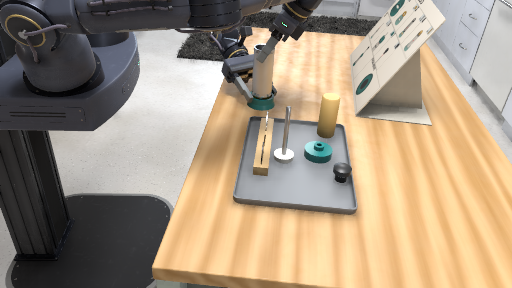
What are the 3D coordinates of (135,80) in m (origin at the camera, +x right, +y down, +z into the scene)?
(-0.310, -0.164, 1.094)

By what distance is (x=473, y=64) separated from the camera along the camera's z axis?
3.079m

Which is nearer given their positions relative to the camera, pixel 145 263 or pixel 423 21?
pixel 423 21

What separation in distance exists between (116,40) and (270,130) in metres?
0.497

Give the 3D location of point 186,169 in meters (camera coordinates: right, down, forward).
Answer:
(-0.353, 0.129, 2.154)

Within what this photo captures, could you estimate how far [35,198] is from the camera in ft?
3.898

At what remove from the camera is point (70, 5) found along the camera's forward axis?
2.392 feet

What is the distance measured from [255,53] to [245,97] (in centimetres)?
12.0

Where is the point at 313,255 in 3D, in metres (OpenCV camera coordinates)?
(0.093, 0.181, 0.690)

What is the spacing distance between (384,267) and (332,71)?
0.778 metres

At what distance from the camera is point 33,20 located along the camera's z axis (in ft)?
2.423

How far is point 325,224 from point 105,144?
1.820m

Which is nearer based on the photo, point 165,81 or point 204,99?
point 204,99

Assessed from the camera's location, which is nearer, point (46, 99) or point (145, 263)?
point (46, 99)

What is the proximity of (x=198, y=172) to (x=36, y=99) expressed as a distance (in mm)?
360

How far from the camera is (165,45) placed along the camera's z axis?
3.586m

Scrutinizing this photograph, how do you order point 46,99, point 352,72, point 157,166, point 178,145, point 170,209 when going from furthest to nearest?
point 178,145, point 157,166, point 170,209, point 352,72, point 46,99

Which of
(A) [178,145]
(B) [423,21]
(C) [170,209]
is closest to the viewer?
(B) [423,21]

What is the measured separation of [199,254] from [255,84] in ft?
1.699

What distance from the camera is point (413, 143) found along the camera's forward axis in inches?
39.17

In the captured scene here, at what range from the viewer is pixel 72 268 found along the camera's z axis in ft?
4.240

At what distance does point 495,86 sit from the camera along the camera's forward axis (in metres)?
2.730

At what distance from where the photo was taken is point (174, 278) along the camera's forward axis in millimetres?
662
